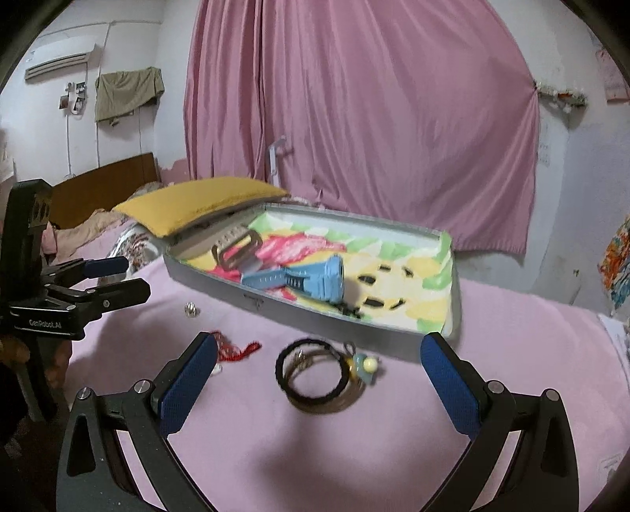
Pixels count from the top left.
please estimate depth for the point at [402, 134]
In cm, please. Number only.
106.1

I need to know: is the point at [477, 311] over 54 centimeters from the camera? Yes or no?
no

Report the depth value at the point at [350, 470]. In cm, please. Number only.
11.1

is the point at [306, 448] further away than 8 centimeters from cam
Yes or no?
yes

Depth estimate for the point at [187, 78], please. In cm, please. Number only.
131.9

